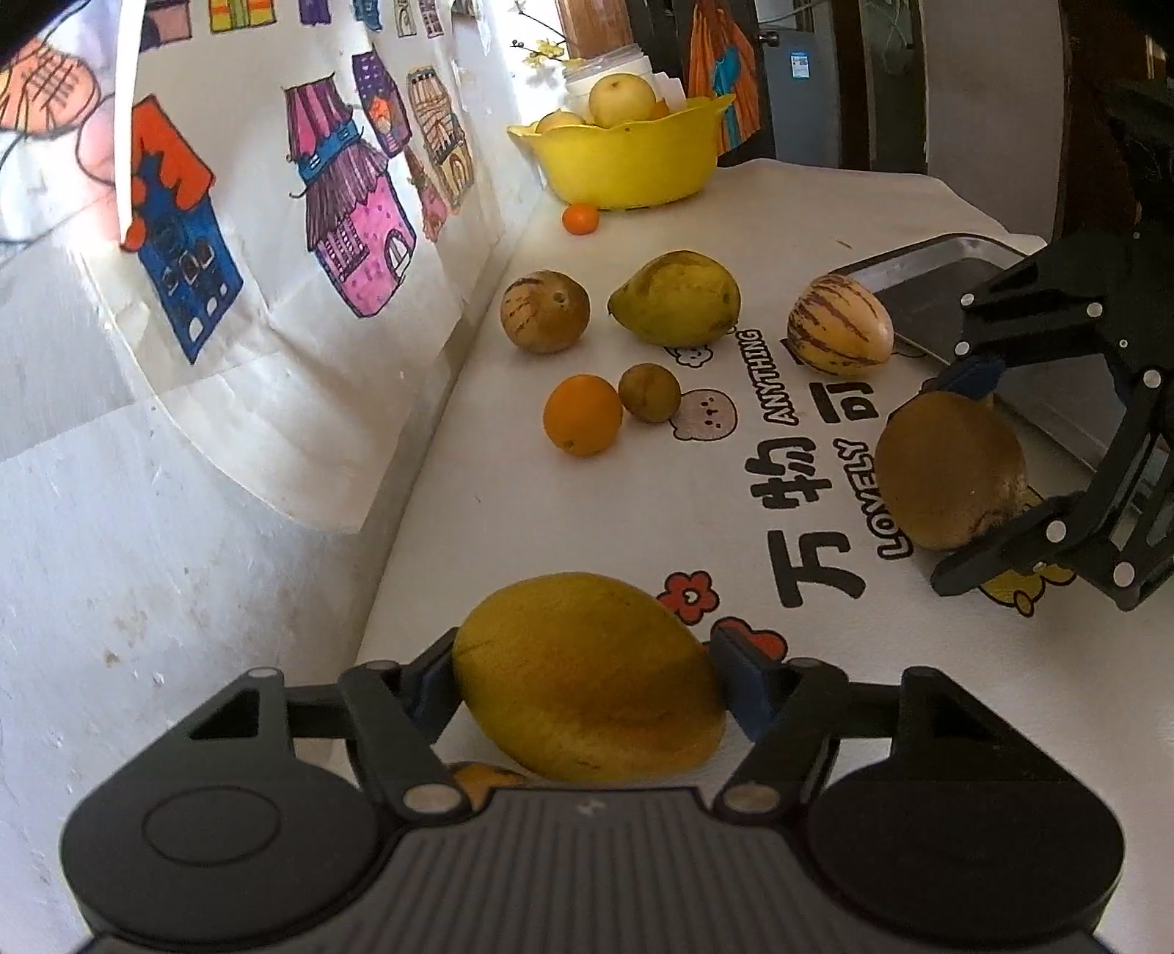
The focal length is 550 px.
**If this photo were rotated a quarter turn anticlockwise, which part would the grey metal tray at [948, 286] end up in, top or bottom?
A) top
B) bottom**
A

**When passing the small brown-green round fruit at [648, 393] over to the cream purple-striped melon-like fruit at [841, 330], does the object travel leftward in the photo?
A) yes
B) no**
B

**Taking image rows numbered from the top, is the row of the small brown-green round fruit at [648, 393] minus the row of the tiny orange at [582, 216] positive or negative?
A) positive
B) negative**
A

**Does the cream purple-striped melon-like fruit at [841, 330] appear somewhere other than left of the photo's centre?
A) yes
B) no**
A

